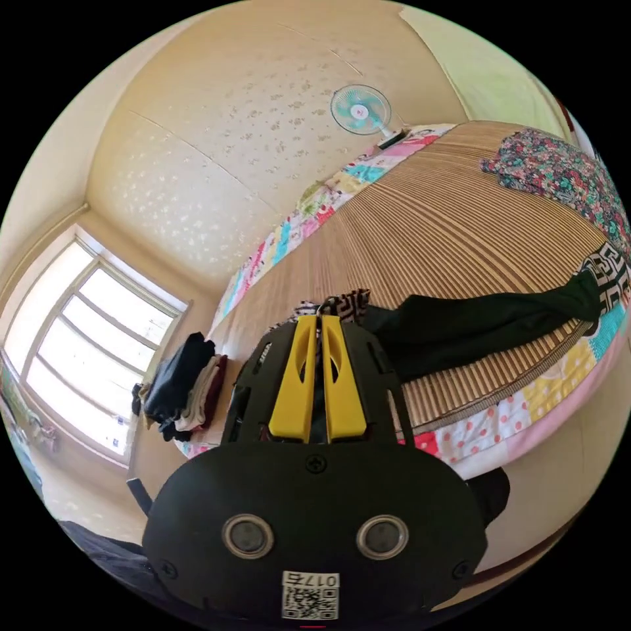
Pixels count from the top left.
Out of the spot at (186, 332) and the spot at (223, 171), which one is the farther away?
The spot at (186, 332).
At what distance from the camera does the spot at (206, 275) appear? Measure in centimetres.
203 centimeters.
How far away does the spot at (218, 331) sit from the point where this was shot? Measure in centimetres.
126 centimeters.
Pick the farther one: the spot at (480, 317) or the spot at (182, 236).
The spot at (182, 236).
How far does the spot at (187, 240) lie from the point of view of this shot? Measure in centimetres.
167 centimeters.
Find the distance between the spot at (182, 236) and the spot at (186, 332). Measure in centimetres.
110 centimeters.
